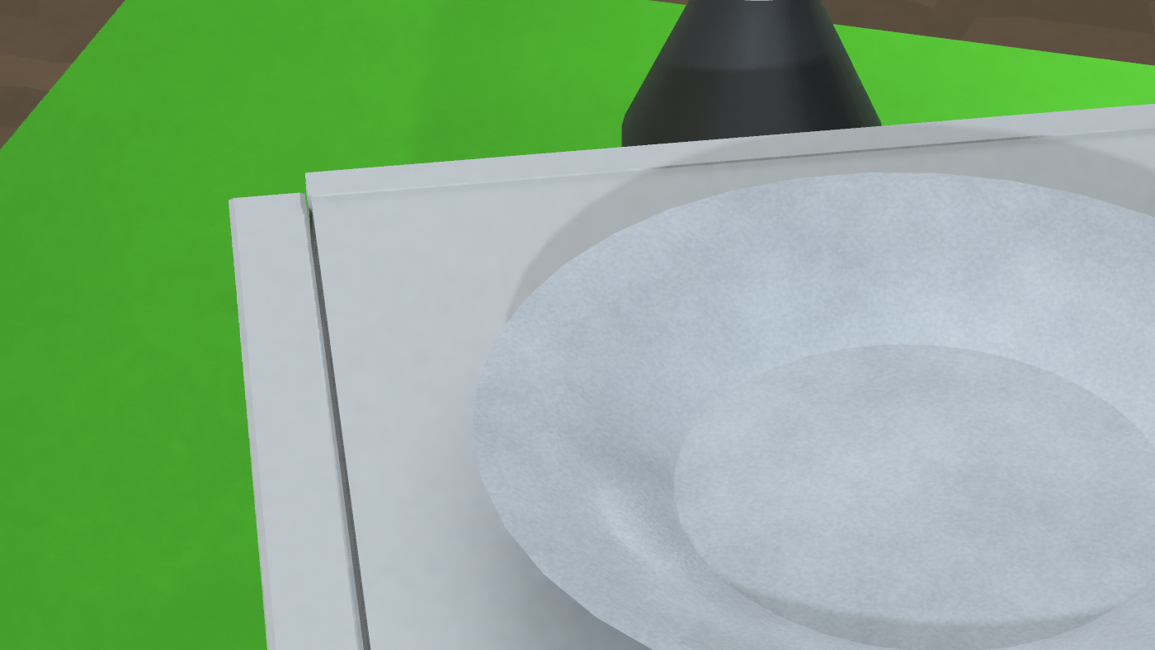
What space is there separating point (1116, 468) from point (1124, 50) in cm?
226.3

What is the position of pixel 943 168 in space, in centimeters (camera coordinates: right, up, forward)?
(6.8, 2.9, 56.3)

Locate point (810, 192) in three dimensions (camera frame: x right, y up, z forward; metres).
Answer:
(0.040, 0.023, 0.523)

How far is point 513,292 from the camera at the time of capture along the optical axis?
0.530 metres

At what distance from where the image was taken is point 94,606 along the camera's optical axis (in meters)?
0.741

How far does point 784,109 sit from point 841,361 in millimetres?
160

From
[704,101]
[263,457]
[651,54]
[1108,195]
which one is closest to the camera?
[263,457]

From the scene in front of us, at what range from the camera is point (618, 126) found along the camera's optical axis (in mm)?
925

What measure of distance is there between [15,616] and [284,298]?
0.238 meters

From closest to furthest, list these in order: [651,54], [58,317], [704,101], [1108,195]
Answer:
1. [1108,195]
2. [704,101]
3. [58,317]
4. [651,54]

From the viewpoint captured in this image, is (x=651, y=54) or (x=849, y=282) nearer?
(x=849, y=282)

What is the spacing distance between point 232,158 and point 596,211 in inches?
14.81

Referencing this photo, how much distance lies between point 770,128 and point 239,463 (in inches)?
7.88

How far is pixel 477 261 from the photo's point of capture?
538mm

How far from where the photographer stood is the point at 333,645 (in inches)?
17.86

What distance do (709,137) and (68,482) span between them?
217mm

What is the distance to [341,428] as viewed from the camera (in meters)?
0.498

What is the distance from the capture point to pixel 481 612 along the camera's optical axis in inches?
18.10

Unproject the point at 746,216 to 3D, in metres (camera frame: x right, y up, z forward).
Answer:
(0.029, 0.019, 0.518)

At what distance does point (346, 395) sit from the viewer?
1.659ft

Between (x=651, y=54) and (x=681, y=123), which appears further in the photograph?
(x=651, y=54)

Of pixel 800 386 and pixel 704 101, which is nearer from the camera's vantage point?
pixel 800 386

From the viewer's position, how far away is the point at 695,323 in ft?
1.653
